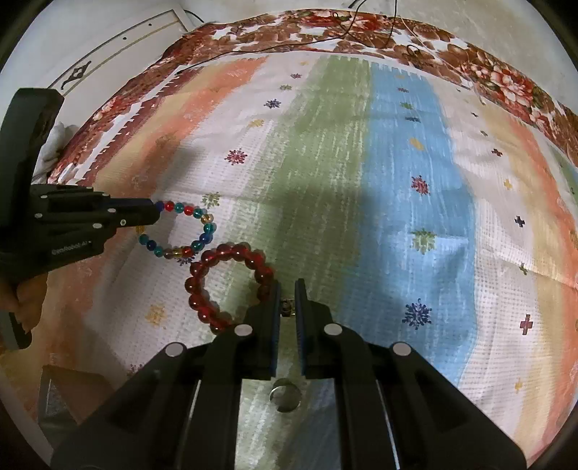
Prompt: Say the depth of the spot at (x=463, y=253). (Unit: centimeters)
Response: 13.9 centimeters.

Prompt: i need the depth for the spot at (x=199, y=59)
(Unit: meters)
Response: 0.467 meters.

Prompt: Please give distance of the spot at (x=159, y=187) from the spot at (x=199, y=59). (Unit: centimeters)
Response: 53.8 centimeters.

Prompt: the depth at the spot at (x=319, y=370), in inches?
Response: 2.7 inches.

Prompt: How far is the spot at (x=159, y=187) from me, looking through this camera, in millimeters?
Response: 220 millimeters.

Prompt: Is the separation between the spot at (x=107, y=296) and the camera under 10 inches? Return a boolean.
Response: True

